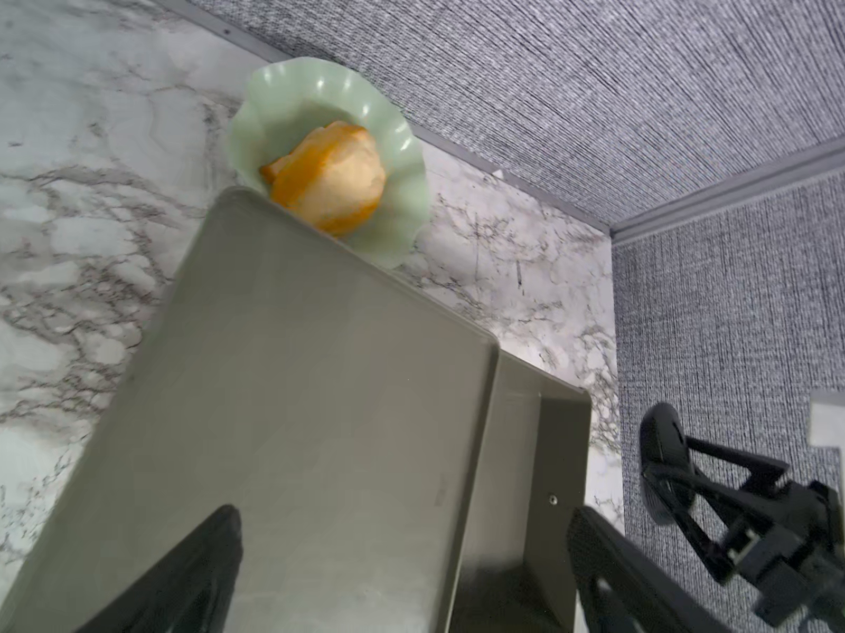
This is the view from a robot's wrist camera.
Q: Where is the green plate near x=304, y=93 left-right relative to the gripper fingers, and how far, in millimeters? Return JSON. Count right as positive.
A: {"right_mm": -98}
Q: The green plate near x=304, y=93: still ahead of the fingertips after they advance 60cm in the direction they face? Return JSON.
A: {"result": false}
